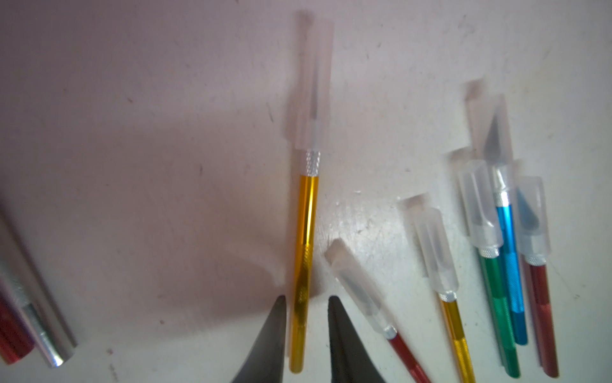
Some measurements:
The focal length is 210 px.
For the fingers to point right at the whitish protective cap at [532, 222], the wrist-cam view says move up.
Right now, the translucent protective cap at [481, 210] is 9.2 centimeters from the gripper tips.
Along where the gripper points, the separation between its tips and the whitish protective cap at [532, 222] is 2.5 centimeters.
